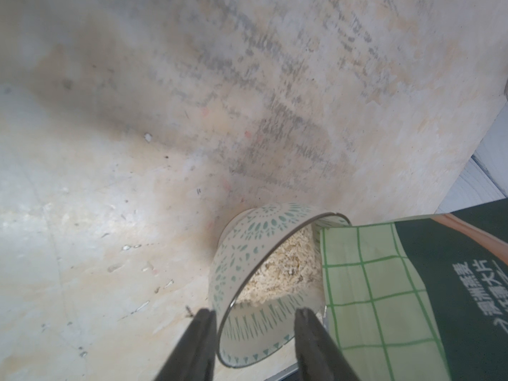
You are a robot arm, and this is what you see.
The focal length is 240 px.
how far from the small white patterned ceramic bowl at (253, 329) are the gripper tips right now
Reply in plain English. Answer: The distance separating the small white patterned ceramic bowl at (253, 329) from the fingertips is 0.108m.
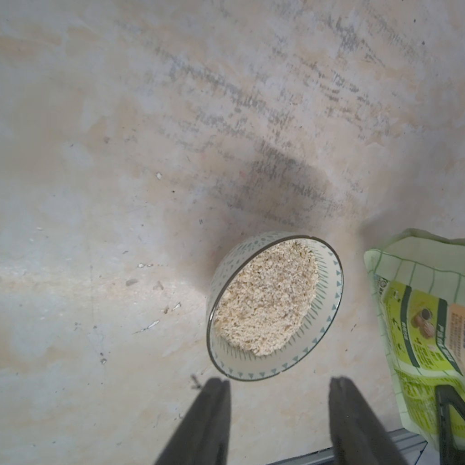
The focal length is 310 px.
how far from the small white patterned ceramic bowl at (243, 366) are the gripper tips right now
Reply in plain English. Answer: The distance separating the small white patterned ceramic bowl at (243, 366) from the fingertips is 0.155m.
